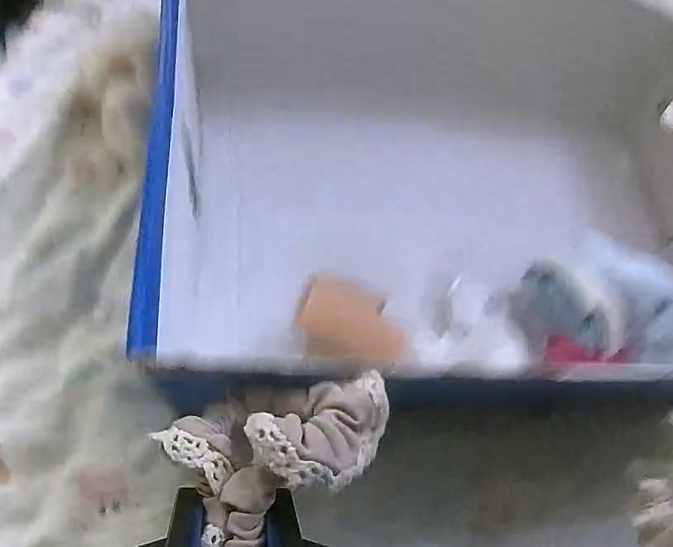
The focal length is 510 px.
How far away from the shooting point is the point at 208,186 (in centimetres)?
28.7

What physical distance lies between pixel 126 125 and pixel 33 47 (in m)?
0.212

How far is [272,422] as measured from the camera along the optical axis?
11.3 centimetres

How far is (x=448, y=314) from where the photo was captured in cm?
27.4

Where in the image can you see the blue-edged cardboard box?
(487, 386)

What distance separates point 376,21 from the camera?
0.297 metres

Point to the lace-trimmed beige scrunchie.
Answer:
(280, 468)

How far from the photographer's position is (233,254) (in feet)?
0.889

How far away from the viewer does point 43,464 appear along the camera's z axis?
0.191 metres

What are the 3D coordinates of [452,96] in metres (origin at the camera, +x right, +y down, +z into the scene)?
(0.086, -0.128, 0.347)

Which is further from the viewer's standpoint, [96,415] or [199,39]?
[199,39]

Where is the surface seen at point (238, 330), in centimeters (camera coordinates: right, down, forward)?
(-4.9, 2.9, 25.2)

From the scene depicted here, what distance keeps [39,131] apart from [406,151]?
254 mm

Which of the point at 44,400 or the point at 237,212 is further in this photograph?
the point at 237,212

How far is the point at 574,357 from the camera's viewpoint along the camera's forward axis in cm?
24.8

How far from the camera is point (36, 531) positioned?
0.563ft

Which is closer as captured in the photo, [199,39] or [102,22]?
[199,39]

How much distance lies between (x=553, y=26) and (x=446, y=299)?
206 millimetres

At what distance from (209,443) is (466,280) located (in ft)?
0.668
